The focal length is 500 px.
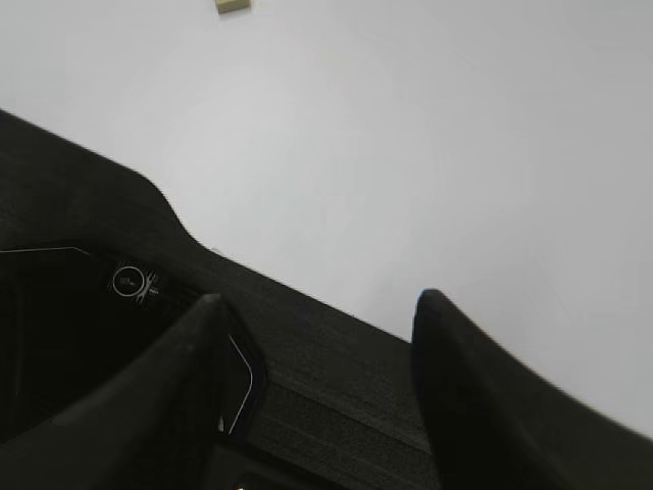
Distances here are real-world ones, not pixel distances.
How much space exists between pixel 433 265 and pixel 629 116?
0.159 metres

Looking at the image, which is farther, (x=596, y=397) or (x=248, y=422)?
(x=248, y=422)

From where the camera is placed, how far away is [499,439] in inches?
2.79

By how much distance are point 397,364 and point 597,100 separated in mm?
805

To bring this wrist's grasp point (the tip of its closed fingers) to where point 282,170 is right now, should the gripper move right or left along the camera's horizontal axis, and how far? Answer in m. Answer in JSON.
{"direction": "left", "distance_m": 0.027}

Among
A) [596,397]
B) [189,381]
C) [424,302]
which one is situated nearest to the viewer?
[189,381]

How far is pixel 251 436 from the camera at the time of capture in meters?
1.011

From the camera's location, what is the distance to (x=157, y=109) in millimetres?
308

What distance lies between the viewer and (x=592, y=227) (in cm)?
31.1

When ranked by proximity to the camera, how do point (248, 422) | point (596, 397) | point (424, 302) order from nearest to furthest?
1. point (424, 302)
2. point (596, 397)
3. point (248, 422)

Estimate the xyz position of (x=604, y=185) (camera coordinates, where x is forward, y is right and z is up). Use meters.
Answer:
(0.314, 0.172, 0.025)

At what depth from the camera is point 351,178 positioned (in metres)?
0.308

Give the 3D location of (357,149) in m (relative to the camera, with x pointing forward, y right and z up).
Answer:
(0.310, 0.018, 0.048)

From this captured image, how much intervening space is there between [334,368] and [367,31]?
82.2cm

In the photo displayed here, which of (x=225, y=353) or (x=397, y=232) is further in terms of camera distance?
(x=397, y=232)

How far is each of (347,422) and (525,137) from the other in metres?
0.849

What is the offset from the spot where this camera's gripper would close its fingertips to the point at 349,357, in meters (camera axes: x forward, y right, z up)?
(0.911, 0.044, -0.245)

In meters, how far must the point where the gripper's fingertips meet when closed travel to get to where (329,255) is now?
0.180

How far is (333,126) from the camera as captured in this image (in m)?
0.312

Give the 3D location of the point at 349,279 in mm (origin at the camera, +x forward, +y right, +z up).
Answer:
(300, 12, -32)

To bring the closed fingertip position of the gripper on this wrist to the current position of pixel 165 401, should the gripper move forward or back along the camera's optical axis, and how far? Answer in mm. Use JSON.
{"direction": "back", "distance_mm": 45}

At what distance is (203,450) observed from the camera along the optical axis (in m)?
0.100

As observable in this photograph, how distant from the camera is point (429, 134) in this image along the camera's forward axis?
314mm

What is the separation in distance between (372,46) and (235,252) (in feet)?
0.513

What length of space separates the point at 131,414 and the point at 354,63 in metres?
0.282

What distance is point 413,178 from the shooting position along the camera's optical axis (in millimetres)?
310

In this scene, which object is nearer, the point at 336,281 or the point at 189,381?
the point at 189,381
